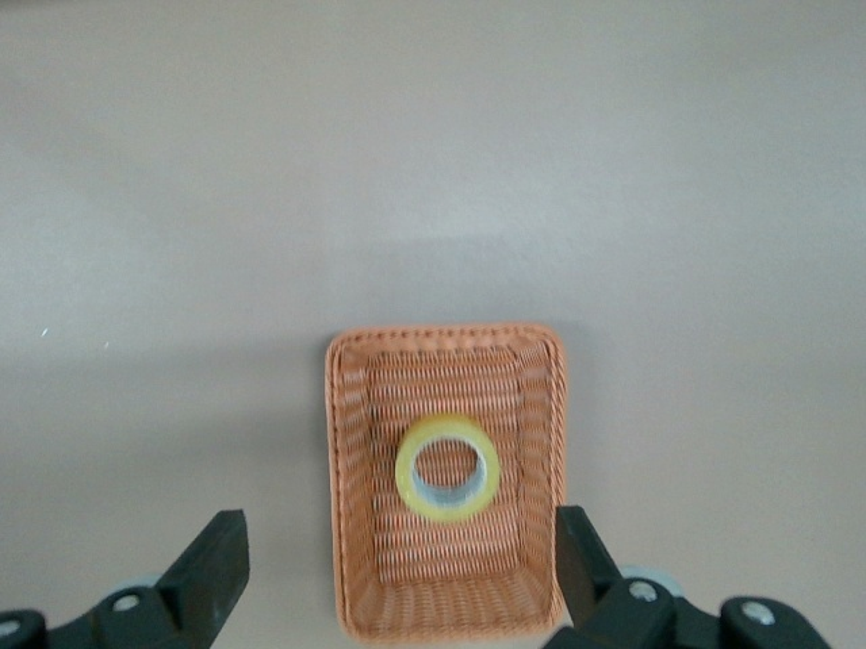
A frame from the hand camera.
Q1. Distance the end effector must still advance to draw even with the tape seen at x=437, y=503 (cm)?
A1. 39.1 centimetres more.

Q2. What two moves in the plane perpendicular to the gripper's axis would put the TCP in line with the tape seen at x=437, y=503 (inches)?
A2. You'd move 0.6 inches right and 7.1 inches down.

